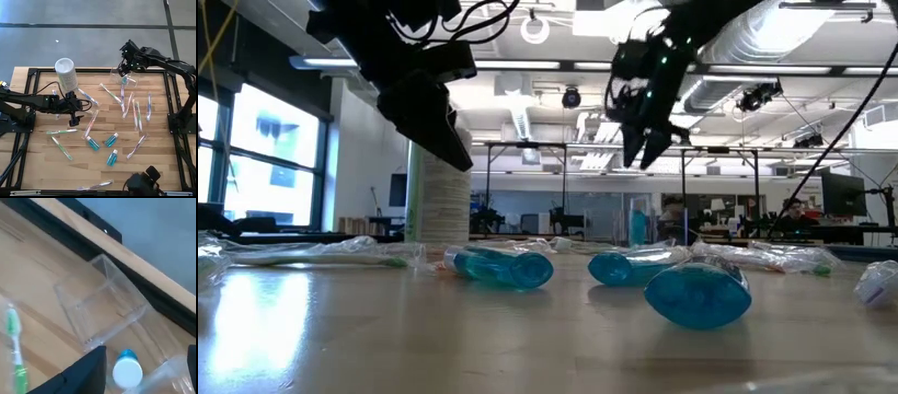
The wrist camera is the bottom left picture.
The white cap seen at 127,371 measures 2 cm across.
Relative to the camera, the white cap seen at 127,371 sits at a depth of 16 cm.
